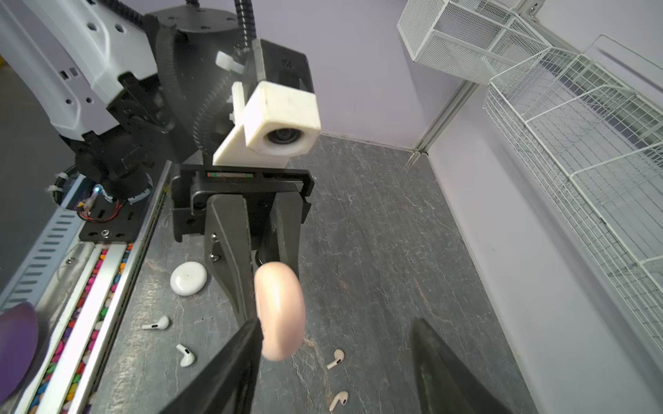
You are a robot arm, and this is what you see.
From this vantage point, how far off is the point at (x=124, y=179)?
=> about 361 millimeters
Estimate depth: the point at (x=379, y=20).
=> about 537 millimeters
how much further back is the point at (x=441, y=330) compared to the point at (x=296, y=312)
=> about 347 millimeters
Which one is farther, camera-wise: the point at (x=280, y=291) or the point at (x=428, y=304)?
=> the point at (x=428, y=304)
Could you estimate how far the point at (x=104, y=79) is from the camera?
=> about 211 millimeters
